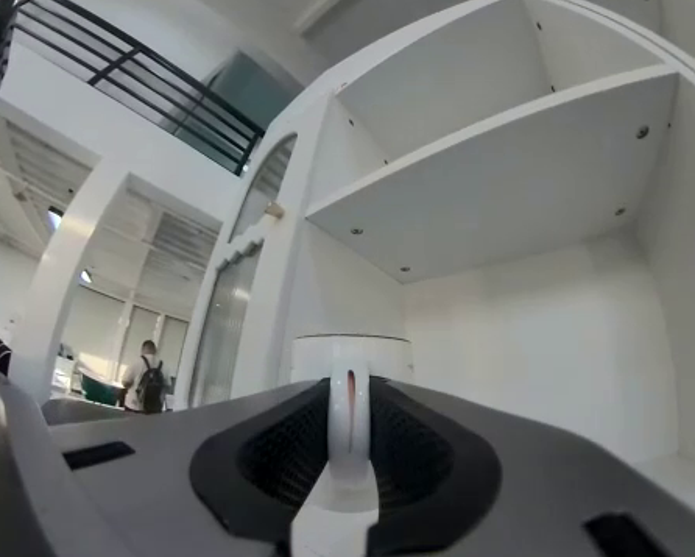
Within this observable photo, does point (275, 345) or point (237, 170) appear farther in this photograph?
point (237, 170)

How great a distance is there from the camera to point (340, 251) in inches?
12.18

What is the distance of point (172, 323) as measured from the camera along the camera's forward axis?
16.570ft

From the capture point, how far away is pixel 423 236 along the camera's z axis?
0.29 meters

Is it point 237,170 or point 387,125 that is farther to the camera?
point 237,170

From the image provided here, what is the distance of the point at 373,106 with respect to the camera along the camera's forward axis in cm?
41.1

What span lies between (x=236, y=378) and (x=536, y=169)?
0.36m

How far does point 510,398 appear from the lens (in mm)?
263

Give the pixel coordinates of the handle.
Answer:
(348,432)

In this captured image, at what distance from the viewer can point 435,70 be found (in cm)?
32.4

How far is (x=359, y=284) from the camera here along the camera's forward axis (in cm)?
32.8

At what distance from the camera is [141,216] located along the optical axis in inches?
76.66

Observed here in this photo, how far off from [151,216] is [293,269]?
2662 mm

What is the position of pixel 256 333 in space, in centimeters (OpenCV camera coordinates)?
(-9.1, 5.5, 22.5)

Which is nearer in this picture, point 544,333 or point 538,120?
point 538,120

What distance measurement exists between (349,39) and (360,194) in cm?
490.4

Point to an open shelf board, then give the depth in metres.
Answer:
(511, 166), 0.170 metres

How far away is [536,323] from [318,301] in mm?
297

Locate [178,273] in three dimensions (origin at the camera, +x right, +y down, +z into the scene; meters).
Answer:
(-2.857, -0.033, 3.501)
